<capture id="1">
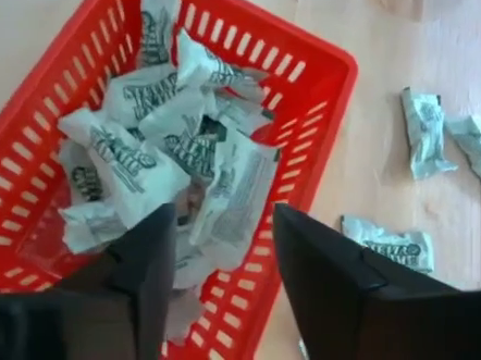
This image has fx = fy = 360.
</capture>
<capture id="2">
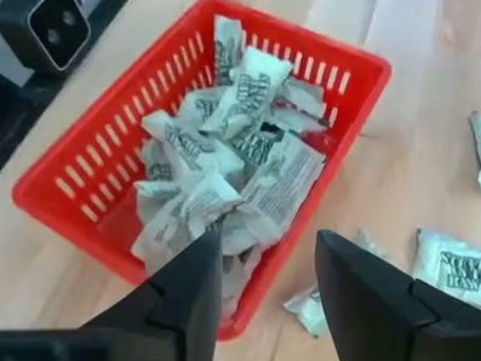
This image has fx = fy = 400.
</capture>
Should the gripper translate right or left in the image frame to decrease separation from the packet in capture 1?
right
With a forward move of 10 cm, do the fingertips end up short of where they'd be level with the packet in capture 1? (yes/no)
No
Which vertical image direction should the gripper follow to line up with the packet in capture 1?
down
